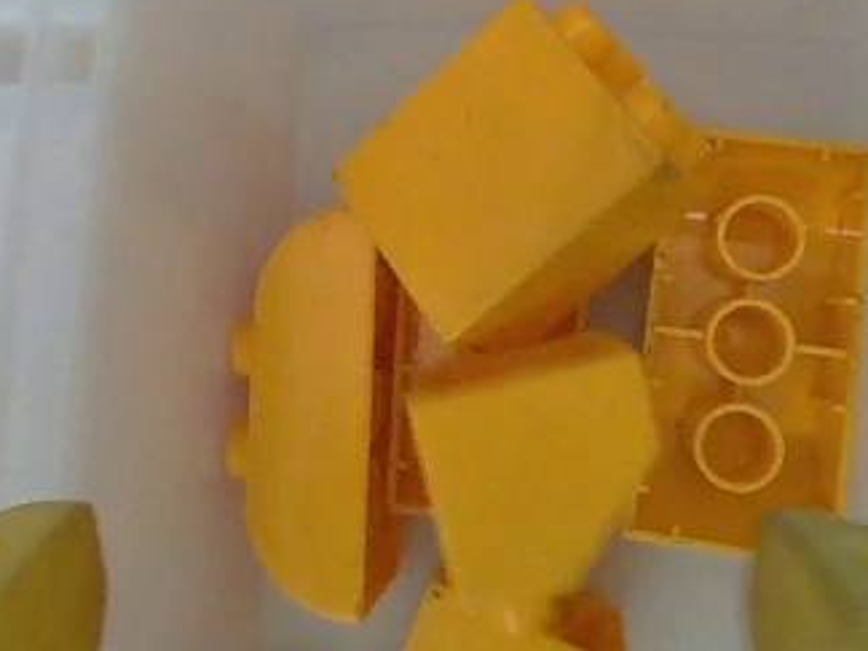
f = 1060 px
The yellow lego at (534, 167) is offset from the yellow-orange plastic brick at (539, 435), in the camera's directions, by 0 centimetres to the left, 4 centimetres up and 0 centimetres back.
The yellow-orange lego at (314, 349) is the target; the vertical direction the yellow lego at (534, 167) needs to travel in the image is down.
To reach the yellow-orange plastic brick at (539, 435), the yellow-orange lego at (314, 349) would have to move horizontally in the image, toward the right.
